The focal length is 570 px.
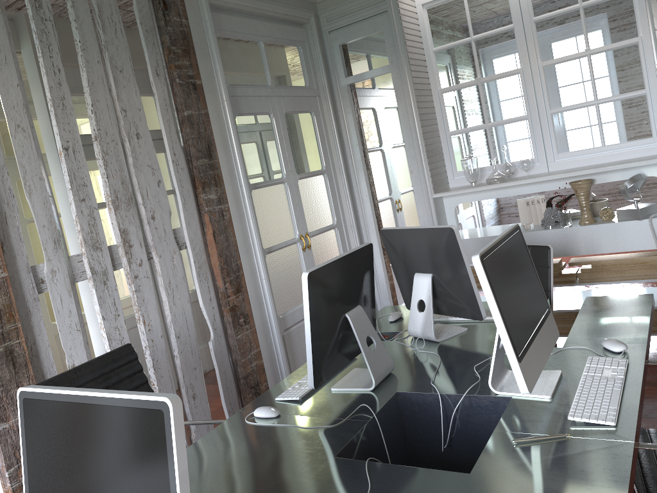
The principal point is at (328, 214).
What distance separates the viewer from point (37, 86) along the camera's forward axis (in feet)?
13.0

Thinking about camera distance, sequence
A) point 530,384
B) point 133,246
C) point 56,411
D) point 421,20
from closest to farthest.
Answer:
point 56,411
point 530,384
point 133,246
point 421,20

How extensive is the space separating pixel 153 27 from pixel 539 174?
263 cm

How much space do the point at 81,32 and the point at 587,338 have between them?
2.52 m

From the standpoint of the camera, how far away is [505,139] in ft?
13.5

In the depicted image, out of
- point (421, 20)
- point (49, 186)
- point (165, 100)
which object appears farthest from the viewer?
point (421, 20)

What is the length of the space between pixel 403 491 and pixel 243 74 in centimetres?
279

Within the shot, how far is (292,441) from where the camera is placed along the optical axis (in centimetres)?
177

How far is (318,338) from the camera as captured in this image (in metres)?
1.95

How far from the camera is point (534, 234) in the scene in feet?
12.4

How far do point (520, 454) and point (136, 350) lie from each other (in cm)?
363

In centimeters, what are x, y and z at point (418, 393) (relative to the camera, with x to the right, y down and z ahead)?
(30, 61, 194)

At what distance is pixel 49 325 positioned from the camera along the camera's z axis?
15.6ft

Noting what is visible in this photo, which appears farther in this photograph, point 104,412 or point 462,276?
point 462,276

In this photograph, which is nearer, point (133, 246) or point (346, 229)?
point (133, 246)

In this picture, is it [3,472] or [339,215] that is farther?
[339,215]

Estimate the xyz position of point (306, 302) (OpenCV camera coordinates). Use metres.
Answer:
(-0.07, 0.29, 1.90)

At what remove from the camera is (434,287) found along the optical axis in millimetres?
2450

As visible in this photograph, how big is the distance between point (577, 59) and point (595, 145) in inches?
23.1

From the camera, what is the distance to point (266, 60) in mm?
3780

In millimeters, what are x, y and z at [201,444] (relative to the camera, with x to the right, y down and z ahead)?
(-421, 759, 1877)

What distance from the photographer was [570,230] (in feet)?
12.0

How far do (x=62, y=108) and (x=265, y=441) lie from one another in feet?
5.48
